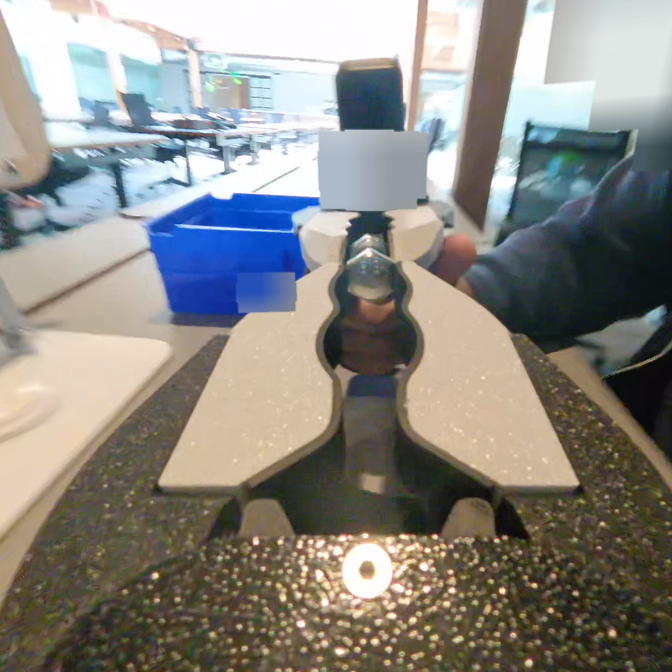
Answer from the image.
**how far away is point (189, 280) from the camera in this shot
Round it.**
0.44 m

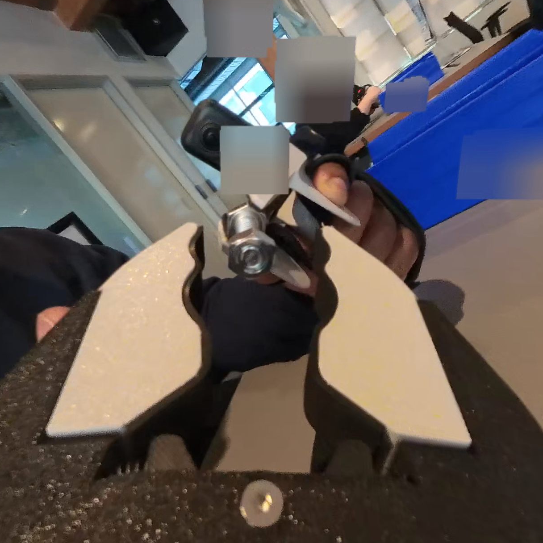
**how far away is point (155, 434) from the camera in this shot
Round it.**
0.07 m

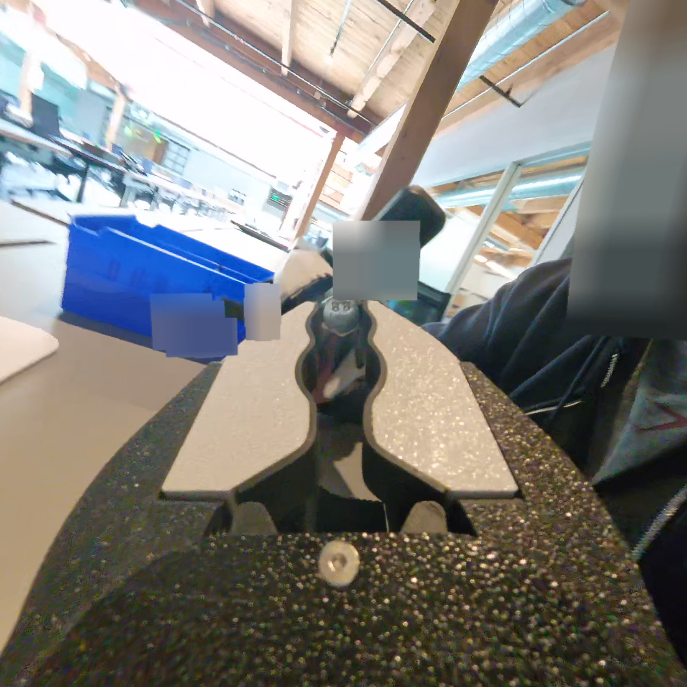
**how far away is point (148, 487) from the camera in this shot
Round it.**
0.06 m

